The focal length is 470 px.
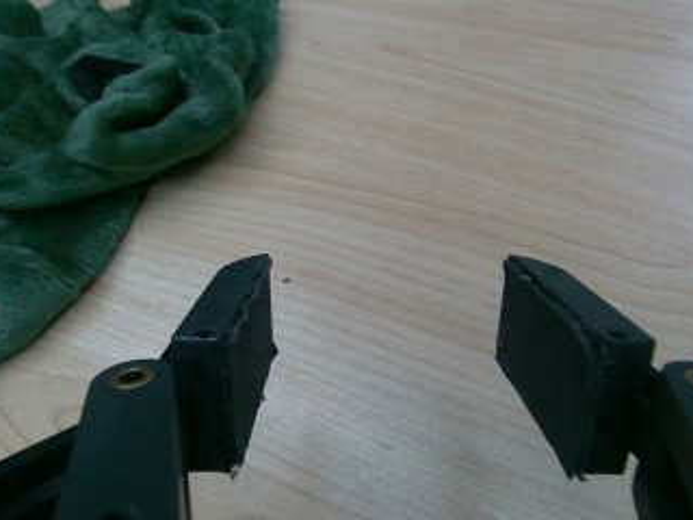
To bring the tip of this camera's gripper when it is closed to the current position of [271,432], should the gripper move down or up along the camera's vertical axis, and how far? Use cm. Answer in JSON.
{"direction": "down", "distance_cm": 4.3}

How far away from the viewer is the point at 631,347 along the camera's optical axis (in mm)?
66

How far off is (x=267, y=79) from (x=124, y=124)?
0.089m

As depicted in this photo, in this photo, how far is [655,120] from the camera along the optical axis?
20.6 centimetres

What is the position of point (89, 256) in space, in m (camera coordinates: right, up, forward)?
(-0.093, 0.001, 0.170)

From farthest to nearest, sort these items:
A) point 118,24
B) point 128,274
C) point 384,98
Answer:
point 118,24 > point 384,98 > point 128,274

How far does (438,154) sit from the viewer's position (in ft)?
0.656

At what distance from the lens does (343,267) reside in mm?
168

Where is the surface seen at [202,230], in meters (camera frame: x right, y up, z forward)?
(-0.056, 0.011, 0.182)

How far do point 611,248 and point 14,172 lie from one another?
21.9 centimetres

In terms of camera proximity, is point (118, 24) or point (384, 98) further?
point (118, 24)

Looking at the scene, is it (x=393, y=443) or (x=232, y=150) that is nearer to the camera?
(x=393, y=443)

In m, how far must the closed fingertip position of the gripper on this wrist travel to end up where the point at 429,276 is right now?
0.056

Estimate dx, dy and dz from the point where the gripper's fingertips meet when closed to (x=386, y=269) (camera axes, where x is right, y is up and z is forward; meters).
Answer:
(0.006, 0.003, 0.054)

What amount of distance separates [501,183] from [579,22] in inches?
5.35

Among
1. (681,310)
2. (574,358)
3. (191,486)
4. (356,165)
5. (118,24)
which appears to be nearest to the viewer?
(574,358)

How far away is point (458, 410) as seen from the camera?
0.448 feet

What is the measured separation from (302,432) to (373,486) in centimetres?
2.5

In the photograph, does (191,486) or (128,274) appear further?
(128,274)

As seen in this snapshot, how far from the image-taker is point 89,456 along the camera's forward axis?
52mm

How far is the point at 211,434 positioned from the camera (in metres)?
0.072

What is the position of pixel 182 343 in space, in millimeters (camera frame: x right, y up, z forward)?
(-24, -12, 69)

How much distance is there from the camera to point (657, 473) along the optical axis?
6.3 cm

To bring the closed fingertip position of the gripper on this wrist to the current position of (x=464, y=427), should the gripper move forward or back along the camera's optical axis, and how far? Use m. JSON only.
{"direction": "forward", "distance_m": 0.021}

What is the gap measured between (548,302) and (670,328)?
0.097 metres

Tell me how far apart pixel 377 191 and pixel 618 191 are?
0.307 ft

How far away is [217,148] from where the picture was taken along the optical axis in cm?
21.0
